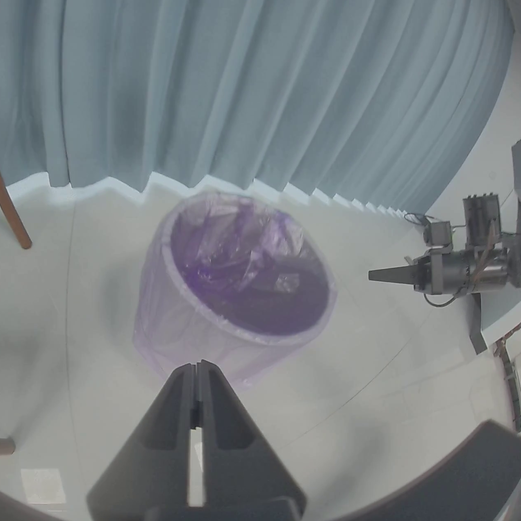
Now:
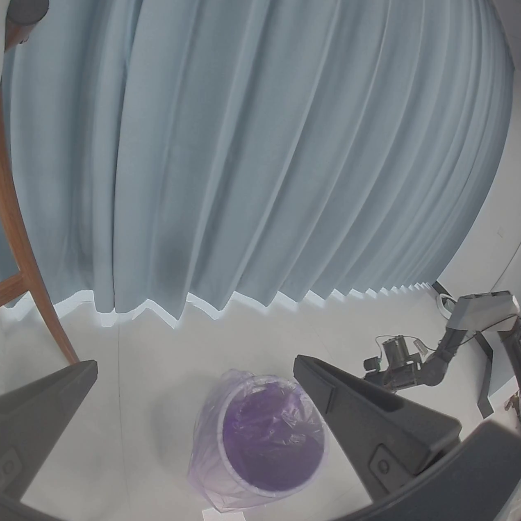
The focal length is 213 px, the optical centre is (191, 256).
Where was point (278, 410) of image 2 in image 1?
[257, 244]
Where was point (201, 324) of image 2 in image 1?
[168, 202]
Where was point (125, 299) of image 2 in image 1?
[80, 168]
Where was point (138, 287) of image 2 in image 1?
[94, 153]
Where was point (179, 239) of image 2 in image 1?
[135, 85]
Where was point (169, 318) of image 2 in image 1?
[133, 194]
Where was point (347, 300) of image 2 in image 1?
[333, 205]
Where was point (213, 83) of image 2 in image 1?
out of view
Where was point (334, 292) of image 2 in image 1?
[317, 191]
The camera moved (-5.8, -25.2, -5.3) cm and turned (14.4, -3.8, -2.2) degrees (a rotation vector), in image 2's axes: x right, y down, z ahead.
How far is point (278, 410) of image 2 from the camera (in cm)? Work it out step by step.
Match in image 1: (257, 244)
Lens distortion: too large to triangulate
Estimated depth ≈ 35.9 cm
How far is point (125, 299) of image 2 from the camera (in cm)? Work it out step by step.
Match in image 1: (80, 168)
Lens distortion: too large to triangulate
Estimated depth ≈ 65.7 cm
